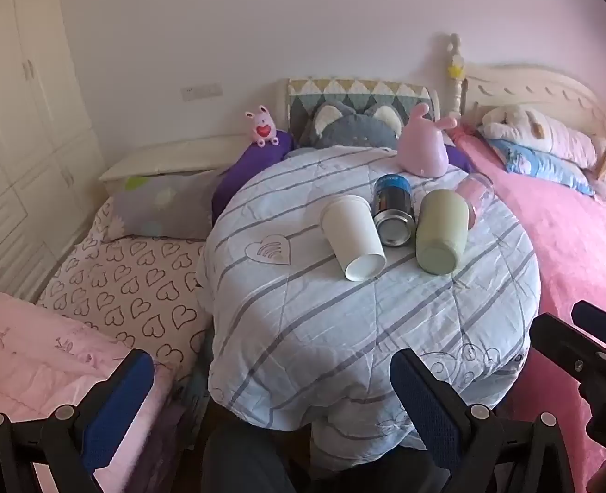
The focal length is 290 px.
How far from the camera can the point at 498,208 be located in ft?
1.529

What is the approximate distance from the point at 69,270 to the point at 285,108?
1.264m

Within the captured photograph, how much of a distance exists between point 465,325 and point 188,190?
1114 mm

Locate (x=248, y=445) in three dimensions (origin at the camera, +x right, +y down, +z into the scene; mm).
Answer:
(-81, 324, 379)

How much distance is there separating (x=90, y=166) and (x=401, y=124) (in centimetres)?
195.7

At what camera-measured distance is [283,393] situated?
334 millimetres

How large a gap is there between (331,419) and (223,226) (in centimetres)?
33.9

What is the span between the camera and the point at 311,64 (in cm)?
119.9

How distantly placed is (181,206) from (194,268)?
295mm

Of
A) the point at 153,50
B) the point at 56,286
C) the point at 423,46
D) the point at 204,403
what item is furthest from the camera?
the point at 153,50

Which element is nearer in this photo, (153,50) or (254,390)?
(254,390)

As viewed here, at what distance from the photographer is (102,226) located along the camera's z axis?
3.983 ft

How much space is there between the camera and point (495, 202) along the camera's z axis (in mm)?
484

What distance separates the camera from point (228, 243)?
1.346 ft

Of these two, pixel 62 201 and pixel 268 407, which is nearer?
pixel 268 407

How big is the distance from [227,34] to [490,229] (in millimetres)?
1435

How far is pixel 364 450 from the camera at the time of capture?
0.312m

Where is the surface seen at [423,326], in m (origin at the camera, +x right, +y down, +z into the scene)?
(0.137, 0.086, 0.290)

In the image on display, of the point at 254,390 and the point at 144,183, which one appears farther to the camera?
the point at 144,183

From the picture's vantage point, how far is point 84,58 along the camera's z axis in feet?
3.823

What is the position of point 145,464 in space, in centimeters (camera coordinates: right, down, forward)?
(-33.7, 48.3, 42.3)

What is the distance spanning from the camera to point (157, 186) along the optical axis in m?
1.167

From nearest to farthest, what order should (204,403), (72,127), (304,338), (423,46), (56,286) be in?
(304,338) < (204,403) < (56,286) < (423,46) < (72,127)
